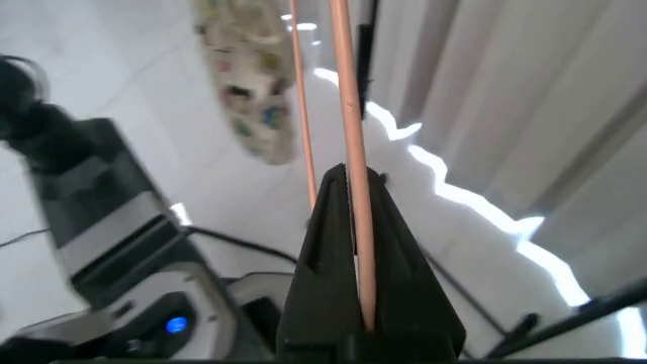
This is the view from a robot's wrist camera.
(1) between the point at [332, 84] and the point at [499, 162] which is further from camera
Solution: The point at [332, 84].
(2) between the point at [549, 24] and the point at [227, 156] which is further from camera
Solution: The point at [227, 156].
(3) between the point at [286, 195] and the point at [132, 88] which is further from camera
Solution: The point at [132, 88].
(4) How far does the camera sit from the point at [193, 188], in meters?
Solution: 1.4 m.
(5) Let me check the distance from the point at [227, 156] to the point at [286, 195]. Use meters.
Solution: 0.3 m.
